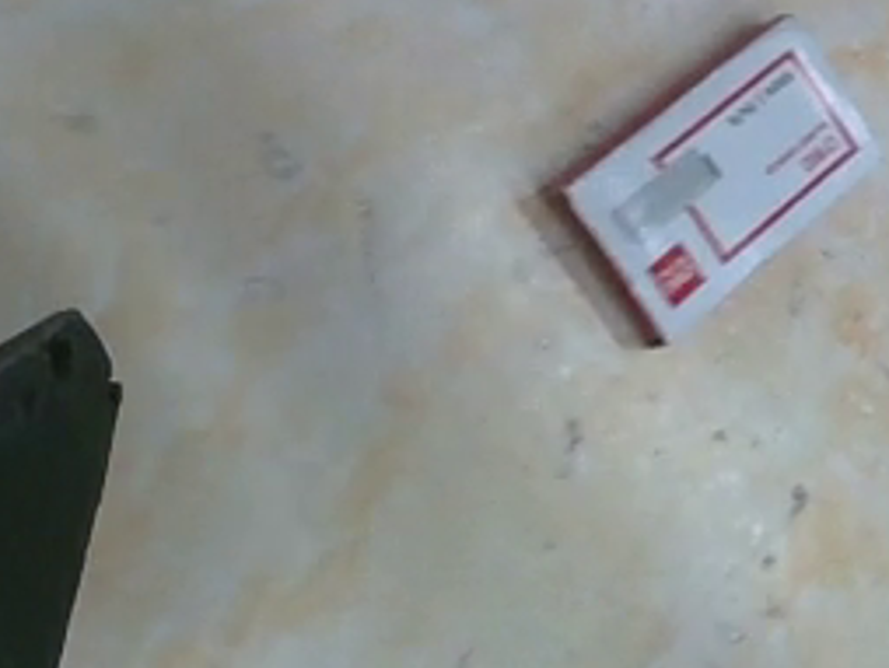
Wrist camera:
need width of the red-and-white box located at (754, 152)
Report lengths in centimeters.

about 3.7 cm

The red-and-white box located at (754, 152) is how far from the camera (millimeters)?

about 285 mm

